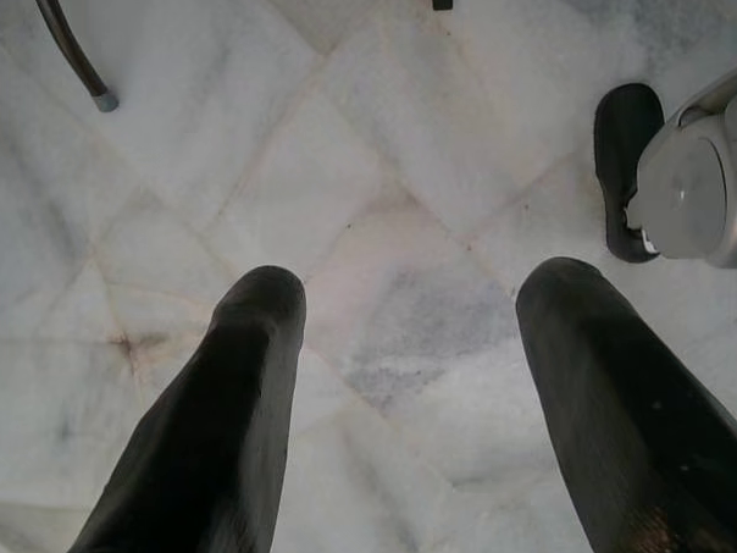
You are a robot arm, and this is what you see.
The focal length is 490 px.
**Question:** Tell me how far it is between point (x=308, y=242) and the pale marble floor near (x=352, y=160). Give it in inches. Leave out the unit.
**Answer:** 4.7

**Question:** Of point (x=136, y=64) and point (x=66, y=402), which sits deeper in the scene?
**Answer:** point (x=66, y=402)

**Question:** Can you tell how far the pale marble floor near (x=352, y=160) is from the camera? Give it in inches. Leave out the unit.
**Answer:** 23.2

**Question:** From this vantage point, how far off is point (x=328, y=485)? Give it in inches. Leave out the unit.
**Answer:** 28.6

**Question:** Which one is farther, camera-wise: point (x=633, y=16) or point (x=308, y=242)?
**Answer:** point (x=308, y=242)

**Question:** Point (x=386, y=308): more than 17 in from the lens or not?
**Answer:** Yep

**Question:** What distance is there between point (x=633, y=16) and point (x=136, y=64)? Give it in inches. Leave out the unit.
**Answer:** 22.6

